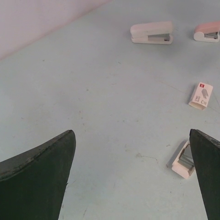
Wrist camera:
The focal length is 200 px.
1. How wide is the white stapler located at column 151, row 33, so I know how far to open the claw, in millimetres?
50 mm wide.
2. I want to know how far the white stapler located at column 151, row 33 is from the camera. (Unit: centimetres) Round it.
48 cm.
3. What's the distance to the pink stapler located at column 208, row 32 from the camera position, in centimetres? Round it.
The depth is 48 cm.
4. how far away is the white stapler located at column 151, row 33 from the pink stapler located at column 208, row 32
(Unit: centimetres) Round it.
Somewhere around 14 cm.
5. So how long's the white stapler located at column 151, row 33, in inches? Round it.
I make the white stapler located at column 151, row 33 about 4 in.
